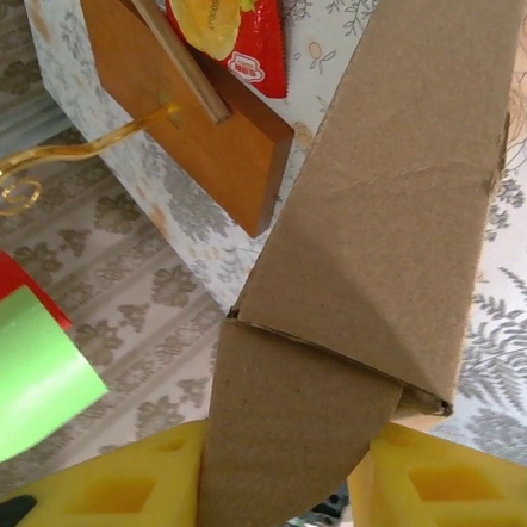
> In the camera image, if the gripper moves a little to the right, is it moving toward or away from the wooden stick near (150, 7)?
Away from
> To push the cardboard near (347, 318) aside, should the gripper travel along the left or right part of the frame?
Right
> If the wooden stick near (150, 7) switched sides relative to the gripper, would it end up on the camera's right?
Yes
